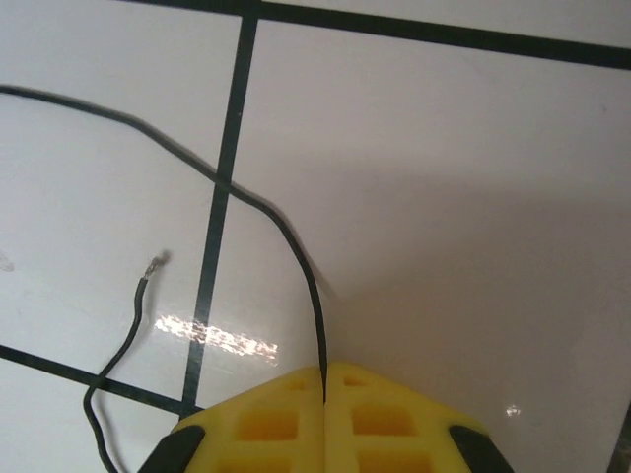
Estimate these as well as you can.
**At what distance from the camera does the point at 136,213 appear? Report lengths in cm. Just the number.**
9.6

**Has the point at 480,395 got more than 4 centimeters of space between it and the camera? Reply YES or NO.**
YES

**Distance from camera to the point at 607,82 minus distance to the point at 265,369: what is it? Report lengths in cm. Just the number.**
-2.0

